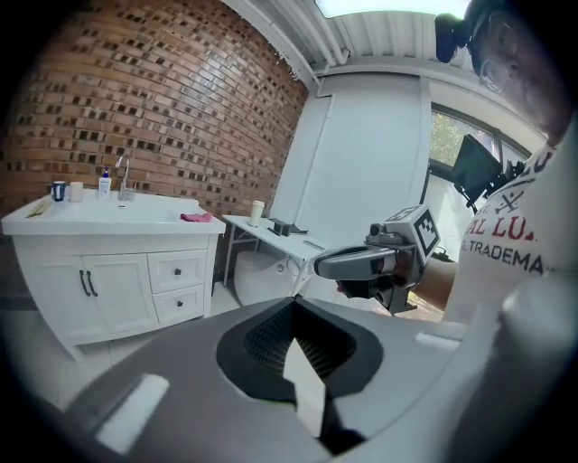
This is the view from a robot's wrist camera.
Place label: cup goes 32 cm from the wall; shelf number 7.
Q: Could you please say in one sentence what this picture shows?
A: A wide-angle view from a gripper shows a room with a sink cabinet, a table by the wall, and a person at the right near another handheld device.
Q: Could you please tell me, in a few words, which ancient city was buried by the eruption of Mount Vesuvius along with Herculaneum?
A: Pompeii
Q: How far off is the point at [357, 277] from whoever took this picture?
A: around 15.2 centimetres
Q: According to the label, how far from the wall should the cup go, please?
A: 32 cm from the wall
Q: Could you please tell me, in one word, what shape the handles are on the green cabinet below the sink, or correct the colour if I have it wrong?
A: White
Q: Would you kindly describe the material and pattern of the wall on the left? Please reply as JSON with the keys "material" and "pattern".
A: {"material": "brick", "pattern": "rows of brown bricks with scattered darker ones"}
